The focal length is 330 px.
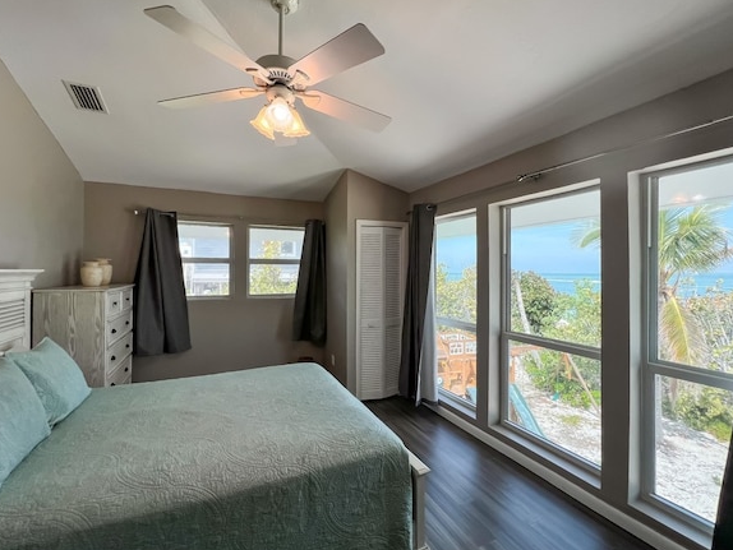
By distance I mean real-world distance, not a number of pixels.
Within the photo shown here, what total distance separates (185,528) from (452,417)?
102 inches

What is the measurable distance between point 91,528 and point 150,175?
3.32m

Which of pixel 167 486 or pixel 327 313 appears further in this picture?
pixel 327 313

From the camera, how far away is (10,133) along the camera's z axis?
2.06 metres

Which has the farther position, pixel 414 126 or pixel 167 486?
pixel 414 126

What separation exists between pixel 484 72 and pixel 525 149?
822mm

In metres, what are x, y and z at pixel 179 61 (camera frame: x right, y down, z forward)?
(-1.23, -1.40, 2.09)

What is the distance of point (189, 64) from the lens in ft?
6.93

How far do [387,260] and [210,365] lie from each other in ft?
7.88

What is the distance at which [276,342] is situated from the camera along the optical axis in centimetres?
414

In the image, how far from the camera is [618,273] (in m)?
1.92

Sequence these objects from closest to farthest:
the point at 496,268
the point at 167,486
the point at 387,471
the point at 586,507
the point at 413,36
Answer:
the point at 167,486 → the point at 387,471 → the point at 413,36 → the point at 586,507 → the point at 496,268

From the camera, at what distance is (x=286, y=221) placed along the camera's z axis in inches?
165

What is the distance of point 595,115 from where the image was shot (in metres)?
1.94

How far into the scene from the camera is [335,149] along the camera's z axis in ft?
10.5

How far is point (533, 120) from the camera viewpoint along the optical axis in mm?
2111

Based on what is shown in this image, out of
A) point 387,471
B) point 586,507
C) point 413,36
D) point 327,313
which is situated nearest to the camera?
point 387,471

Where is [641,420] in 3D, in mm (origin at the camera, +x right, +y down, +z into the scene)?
(1545, 816, 1916)

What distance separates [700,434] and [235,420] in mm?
2369

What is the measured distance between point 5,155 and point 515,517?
12.5 ft

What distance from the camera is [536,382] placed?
2.60m

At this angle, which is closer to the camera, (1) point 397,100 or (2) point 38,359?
(2) point 38,359

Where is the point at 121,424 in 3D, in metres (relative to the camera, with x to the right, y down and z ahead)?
(-1.13, 0.69, 1.51)
